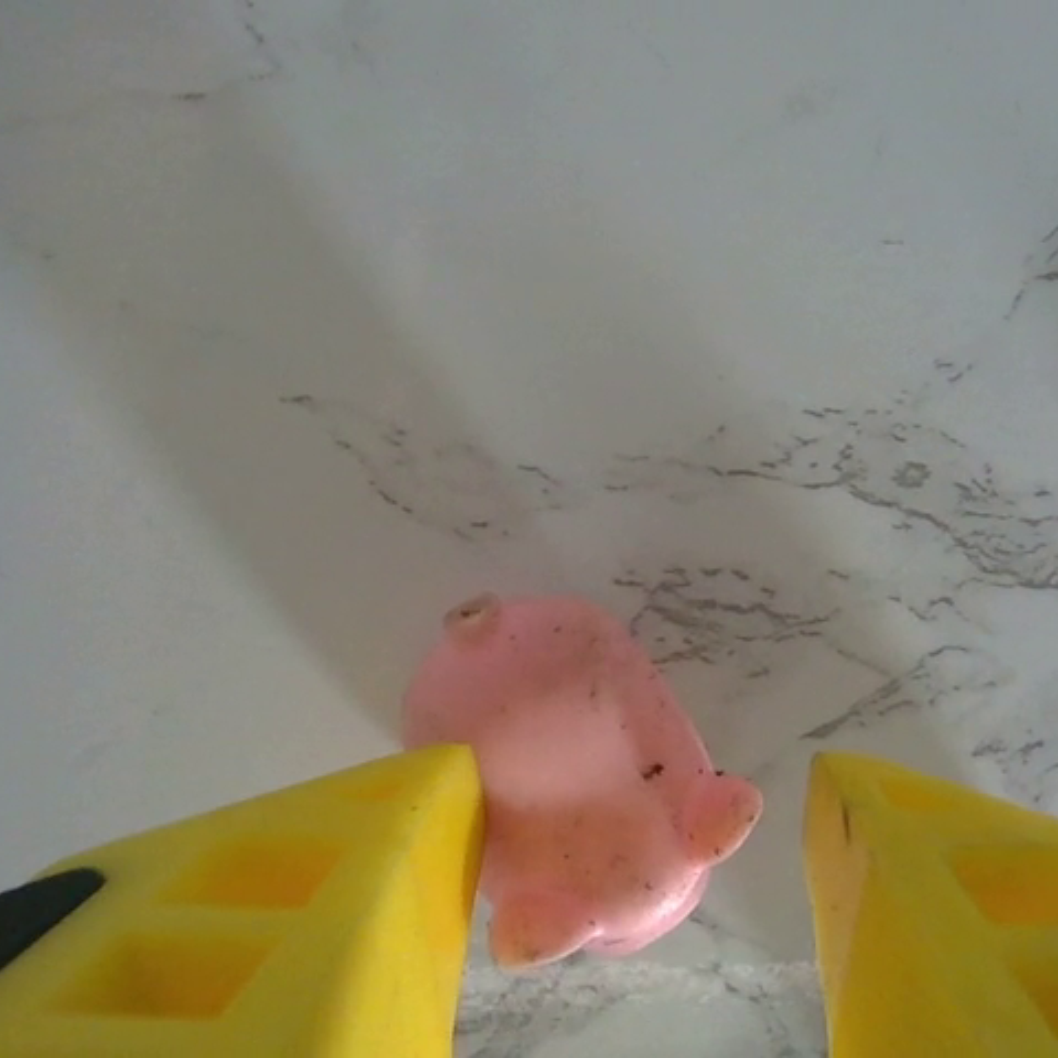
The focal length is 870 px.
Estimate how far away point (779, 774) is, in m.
0.123
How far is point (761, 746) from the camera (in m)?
0.123
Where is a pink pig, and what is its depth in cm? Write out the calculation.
Pixel: (611, 814)
Opposite edges: (515, 601), (653, 940)
Apparent span = √((653 - 515)² + (940 - 601)²) = 366 px
Real span ≈ 4.2 cm
Distance = focal length × real span / apparent span = 870 × 4.2 / 366 = 10.0 cm
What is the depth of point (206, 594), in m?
0.105
